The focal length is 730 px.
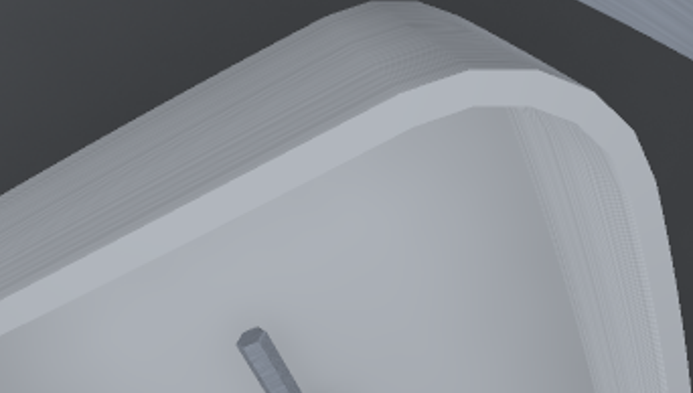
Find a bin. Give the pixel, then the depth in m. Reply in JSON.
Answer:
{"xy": [371, 300], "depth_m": 0.173}

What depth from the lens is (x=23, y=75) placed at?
5.45 inches

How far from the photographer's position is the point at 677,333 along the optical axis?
0.405 feet

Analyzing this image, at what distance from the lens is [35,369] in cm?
16.4

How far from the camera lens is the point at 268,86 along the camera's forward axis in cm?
12.3
